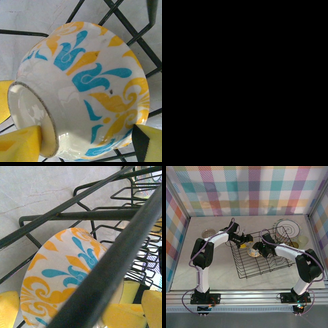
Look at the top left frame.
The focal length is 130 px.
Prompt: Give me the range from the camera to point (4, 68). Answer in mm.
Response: 273mm

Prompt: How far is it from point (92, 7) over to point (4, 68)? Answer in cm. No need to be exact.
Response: 23cm

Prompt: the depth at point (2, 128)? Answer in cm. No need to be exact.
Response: 39cm

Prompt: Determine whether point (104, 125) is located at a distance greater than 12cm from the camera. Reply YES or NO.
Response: NO

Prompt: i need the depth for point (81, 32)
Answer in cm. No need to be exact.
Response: 8cm

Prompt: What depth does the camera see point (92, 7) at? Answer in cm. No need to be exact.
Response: 13cm

